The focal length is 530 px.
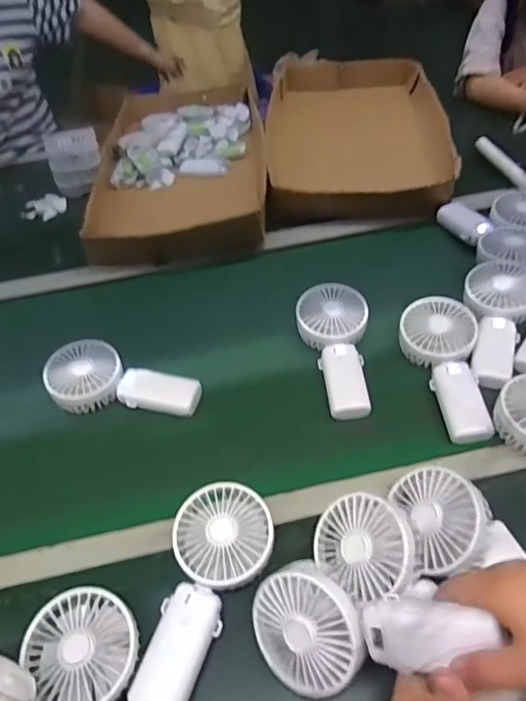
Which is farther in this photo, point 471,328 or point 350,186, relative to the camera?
point 350,186

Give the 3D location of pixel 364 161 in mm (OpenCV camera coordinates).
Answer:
(220, -413, 1155)

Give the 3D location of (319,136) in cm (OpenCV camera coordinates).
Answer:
(12.3, -46.6, 115.1)

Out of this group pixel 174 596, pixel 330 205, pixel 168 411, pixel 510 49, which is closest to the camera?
pixel 174 596

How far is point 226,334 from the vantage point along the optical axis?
2.861 ft

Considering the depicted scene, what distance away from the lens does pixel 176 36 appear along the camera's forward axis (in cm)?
184.2

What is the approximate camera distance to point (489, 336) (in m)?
0.620

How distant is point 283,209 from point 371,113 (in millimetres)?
435

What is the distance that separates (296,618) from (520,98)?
990 millimetres

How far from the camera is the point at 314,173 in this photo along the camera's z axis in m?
1.184

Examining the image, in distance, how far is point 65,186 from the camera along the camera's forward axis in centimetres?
92.5

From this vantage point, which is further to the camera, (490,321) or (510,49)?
(510,49)

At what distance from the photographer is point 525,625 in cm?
32.1

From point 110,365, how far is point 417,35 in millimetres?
2295

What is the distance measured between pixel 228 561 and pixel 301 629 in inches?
3.36

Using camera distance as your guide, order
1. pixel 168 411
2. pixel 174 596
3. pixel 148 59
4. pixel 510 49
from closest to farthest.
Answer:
pixel 174 596 < pixel 168 411 < pixel 510 49 < pixel 148 59

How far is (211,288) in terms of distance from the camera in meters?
0.852

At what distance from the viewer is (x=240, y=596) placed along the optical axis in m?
0.450

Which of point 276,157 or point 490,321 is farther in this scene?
point 276,157

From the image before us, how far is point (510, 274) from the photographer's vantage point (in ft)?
2.177

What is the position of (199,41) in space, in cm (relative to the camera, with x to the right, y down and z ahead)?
(-21.7, -106.1, 181.9)

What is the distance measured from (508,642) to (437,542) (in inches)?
4.47

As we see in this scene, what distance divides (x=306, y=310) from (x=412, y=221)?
28.0 centimetres
